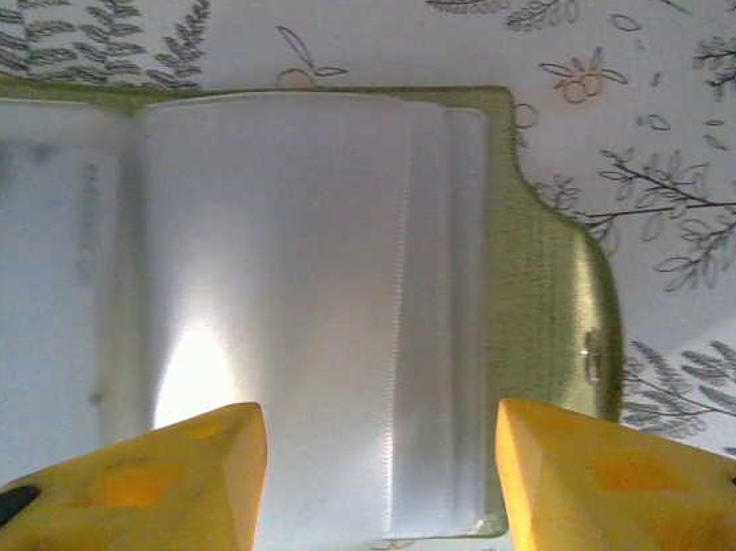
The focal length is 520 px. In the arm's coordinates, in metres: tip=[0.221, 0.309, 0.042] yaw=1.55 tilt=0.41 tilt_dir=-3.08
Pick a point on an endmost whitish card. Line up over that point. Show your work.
Endmost whitish card: at (28, 204)
Where the gripper would land: (383, 395)
Gap right in the image ≈ -0.069 m
Gap up in the image ≈ 0.041 m
Image right, in the arm's axes = (cos(yaw), sin(yaw)) = (cos(1.55), sin(1.55)) = (0.021, 1.000)
Image up, in the arm's axes = (-sin(yaw), cos(yaw)) = (-1.000, 0.021)
Move = gap right × image right + gap up × image up = -0.069 × (0.021, 1.000) + 0.041 × (-1.000, 0.021) = (-0.042, -0.068) m
New position = tip + move = (0.221, 0.309) + (-0.042, -0.068) = (0.179, 0.241) m
Length of the move = √((-0.042)² + (-0.068)²) = 0.080 m
Lined up already (within 0.02 m)? 0.080 ≥ 0.02, so no
